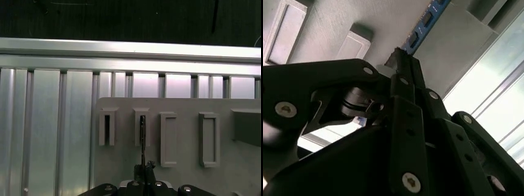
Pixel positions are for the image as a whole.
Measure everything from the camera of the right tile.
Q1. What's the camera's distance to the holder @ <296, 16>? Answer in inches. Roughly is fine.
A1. About 6 in

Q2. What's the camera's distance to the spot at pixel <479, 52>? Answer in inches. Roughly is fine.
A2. About 7 in

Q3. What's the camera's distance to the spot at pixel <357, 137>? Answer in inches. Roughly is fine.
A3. About 3 in

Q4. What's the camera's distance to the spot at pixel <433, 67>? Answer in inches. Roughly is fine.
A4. About 7 in

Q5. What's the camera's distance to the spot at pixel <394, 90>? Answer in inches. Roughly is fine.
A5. About 4 in

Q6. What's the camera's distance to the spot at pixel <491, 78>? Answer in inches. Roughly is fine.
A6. About 8 in

